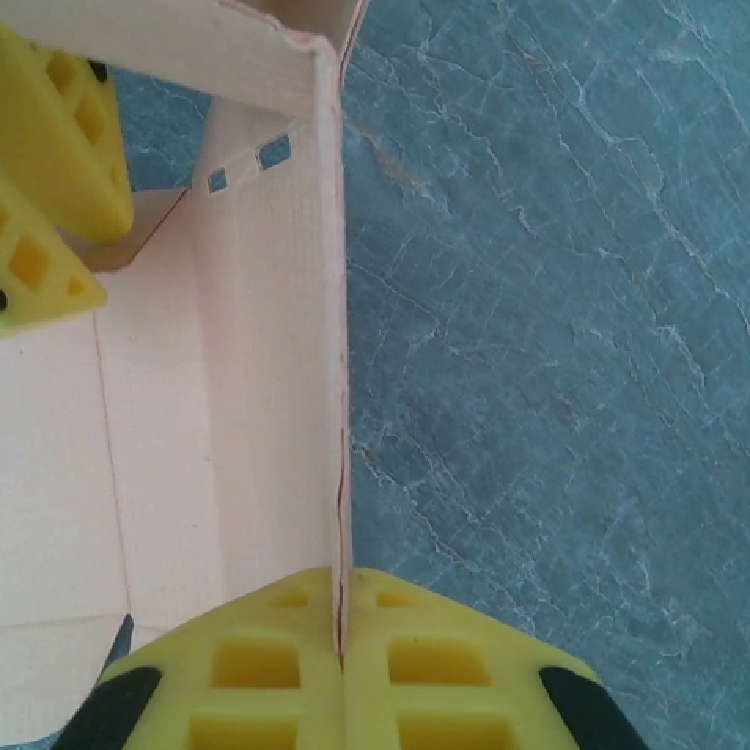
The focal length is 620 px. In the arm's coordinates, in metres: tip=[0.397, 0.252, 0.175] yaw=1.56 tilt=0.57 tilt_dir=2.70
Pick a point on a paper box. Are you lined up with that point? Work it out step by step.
Paper box: pixel (137, 458)
Where the gripper would land: (246, 479)
Error right in the picture ≈ -0.040 m
Error up in the picture ≈ 0.012 m
Picture right, in the arm's axes = (cos(yaw), sin(yaw)) = (cos(1.56), sin(1.56)) = (0.011, 1.000)
Picture up, in the arm's axes = (-sin(yaw), cos(yaw)) = (-1.000, 0.011)
Move = error right * picture right + error up * picture up = -0.040 * (0.011, 1.000) + 0.012 * (-1.000, 0.011) = (-0.012, -0.040) m
Goal = tip + move = (0.397, 0.252) + (-0.012, -0.040) = (0.385, 0.212) m
Distance to move = sqrt((-0.012)^2 + (-0.040)^2) = 0.042 m
Lined up (within 0.02 m)? 0.042 >= 0.02, so no
